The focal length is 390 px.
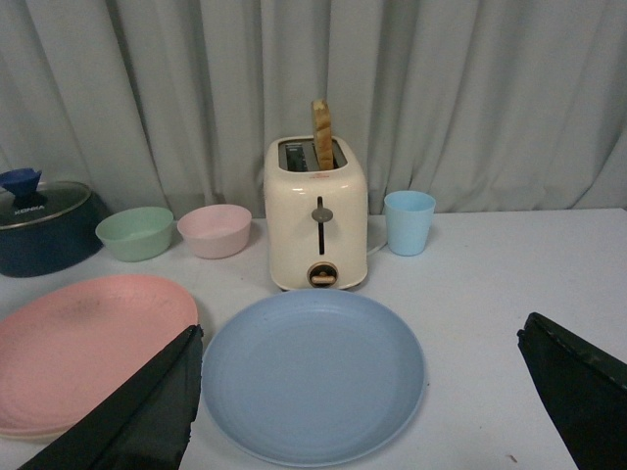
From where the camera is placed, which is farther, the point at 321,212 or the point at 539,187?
the point at 539,187

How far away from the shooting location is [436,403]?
0.38m

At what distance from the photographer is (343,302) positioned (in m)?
0.49

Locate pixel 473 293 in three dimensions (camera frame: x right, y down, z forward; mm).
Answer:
(219, 73, 534)

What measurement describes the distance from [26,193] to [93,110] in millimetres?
162

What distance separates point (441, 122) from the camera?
62.2 cm

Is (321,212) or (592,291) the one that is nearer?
(321,212)

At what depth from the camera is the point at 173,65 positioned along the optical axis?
563 millimetres

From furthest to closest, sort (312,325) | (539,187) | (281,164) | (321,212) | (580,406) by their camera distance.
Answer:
1. (539,187)
2. (281,164)
3. (312,325)
4. (321,212)
5. (580,406)

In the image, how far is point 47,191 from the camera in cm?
63.3

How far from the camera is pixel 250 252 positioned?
2.102 feet

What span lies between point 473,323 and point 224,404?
309mm

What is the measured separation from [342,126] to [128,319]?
416 mm

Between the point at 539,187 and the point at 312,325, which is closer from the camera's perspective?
the point at 312,325

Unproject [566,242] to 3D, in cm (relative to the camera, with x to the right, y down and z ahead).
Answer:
(41.8, 0.4, 64.0)

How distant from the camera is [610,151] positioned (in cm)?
66.6

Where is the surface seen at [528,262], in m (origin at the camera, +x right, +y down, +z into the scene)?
(0.328, 0.035, 0.593)

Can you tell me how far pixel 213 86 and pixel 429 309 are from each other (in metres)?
0.45

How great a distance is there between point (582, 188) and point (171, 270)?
73.6 cm

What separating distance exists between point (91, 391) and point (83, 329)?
4.16 inches

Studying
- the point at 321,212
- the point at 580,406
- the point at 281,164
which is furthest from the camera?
the point at 281,164

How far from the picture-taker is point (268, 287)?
0.56 m

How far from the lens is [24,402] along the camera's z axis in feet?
1.28
